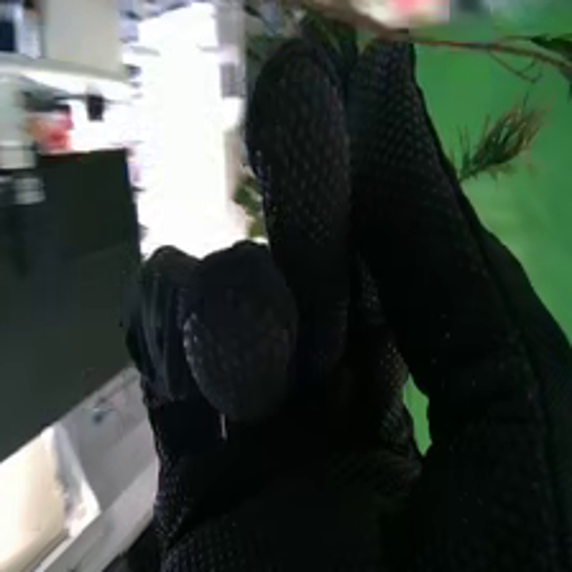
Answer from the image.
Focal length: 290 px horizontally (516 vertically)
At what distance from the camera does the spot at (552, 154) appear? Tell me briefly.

Estimated at 1011 mm.

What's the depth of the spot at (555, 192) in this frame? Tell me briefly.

Roughly 1025 mm from the viewpoint.

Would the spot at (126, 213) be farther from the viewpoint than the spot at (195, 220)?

No

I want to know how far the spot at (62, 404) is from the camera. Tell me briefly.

Estimated at 696 mm.

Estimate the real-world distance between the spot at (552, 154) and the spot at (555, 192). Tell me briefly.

~78 mm

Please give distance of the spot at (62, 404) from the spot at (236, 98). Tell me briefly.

Estimated: 2331 mm.

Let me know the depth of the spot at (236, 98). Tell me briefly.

Estimated at 2722 mm.

